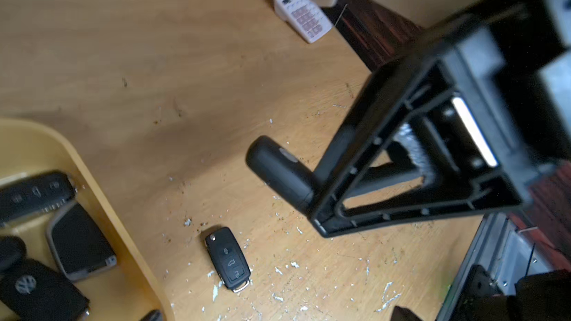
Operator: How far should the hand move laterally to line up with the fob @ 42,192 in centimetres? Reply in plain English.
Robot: 21.8 centimetres left, roughly.
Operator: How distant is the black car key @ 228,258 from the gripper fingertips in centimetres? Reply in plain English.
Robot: Looks like 17.8 centimetres.
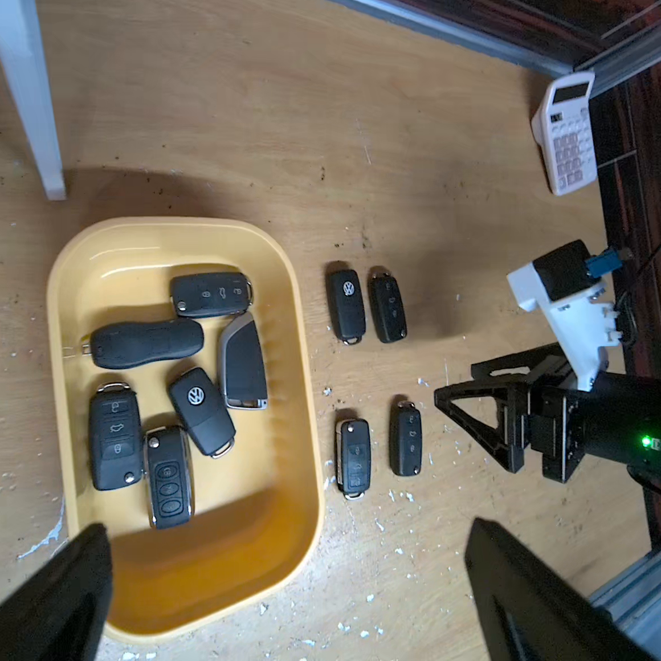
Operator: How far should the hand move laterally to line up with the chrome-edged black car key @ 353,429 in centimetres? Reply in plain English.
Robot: 6.5 centimetres right, roughly.
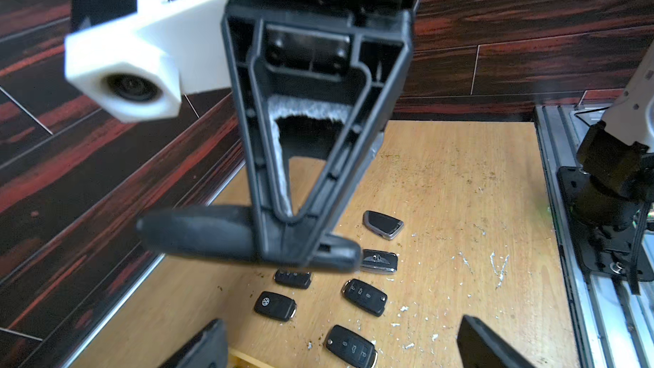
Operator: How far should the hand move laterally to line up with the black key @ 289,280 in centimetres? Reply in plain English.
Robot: 8.3 centimetres left, roughly.
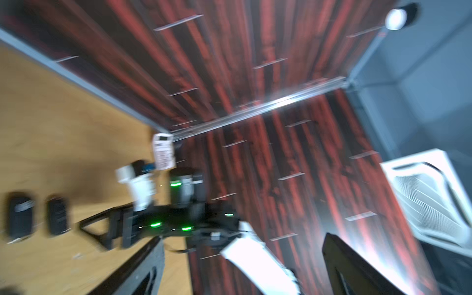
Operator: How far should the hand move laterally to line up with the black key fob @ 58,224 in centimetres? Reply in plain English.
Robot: 35.3 centimetres left, roughly.
